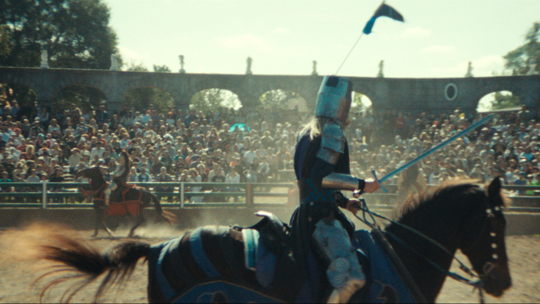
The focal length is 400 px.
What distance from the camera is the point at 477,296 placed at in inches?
212

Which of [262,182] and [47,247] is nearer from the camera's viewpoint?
[47,247]

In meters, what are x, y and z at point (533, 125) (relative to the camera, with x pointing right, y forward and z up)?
(10.11, 15.36, 1.00)

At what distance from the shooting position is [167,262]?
8.48 feet

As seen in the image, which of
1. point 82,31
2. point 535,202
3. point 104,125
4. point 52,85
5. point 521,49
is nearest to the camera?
point 535,202

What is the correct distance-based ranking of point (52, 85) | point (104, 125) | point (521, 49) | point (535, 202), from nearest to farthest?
point (535, 202), point (104, 125), point (52, 85), point (521, 49)

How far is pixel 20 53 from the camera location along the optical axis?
3497 cm

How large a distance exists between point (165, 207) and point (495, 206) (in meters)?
9.34

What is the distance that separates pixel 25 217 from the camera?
10812 mm

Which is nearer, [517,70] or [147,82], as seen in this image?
[147,82]

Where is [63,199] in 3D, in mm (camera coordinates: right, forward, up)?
(-5654, 10984, -1304)

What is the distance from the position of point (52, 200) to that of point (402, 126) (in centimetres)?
1372

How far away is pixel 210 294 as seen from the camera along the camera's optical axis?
8.23ft

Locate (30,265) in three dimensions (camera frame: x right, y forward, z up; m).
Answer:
(-4.02, 6.71, -1.90)

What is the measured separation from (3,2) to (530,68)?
129 feet

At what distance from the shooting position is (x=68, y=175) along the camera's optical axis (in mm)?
12109

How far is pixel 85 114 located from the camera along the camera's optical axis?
53.3ft

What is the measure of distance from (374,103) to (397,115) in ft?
5.87

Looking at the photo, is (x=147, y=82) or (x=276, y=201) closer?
(x=276, y=201)

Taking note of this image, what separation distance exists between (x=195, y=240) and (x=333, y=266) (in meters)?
0.90

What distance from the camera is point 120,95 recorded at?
1938 centimetres

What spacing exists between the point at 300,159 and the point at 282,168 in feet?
34.4

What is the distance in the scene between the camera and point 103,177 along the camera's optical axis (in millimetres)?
10133
